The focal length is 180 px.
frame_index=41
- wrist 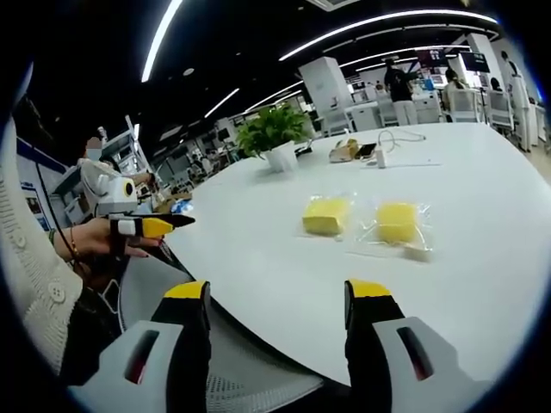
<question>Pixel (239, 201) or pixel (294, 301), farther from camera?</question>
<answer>pixel (239, 201)</answer>
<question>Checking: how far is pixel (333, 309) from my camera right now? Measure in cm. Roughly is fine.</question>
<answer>22 cm</answer>
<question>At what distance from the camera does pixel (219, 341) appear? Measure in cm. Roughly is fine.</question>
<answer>23 cm</answer>
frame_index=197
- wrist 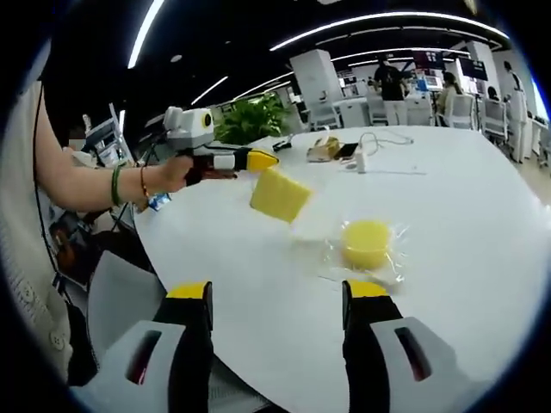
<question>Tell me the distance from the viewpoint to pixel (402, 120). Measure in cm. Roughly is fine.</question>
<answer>206 cm</answer>
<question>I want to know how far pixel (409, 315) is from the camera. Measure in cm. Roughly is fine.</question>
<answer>15 cm</answer>
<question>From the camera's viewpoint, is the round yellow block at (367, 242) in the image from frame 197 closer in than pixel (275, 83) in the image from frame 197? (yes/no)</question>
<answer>yes</answer>
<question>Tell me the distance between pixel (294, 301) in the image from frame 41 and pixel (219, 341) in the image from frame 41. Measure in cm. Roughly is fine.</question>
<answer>15 cm</answer>
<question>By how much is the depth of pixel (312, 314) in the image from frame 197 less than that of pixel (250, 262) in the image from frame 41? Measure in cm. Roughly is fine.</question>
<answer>17 cm</answer>
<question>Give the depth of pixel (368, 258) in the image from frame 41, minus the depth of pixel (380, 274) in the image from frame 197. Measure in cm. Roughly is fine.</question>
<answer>4 cm</answer>
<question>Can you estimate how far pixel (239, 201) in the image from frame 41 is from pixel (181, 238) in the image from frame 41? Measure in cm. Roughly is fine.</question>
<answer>31 cm</answer>
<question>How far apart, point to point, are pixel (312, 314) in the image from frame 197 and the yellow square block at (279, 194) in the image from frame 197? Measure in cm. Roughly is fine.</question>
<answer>19 cm</answer>
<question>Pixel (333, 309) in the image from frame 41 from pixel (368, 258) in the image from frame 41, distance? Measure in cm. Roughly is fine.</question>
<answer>11 cm</answer>
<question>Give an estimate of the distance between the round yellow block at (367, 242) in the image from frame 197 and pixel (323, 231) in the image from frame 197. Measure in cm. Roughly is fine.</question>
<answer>12 cm</answer>
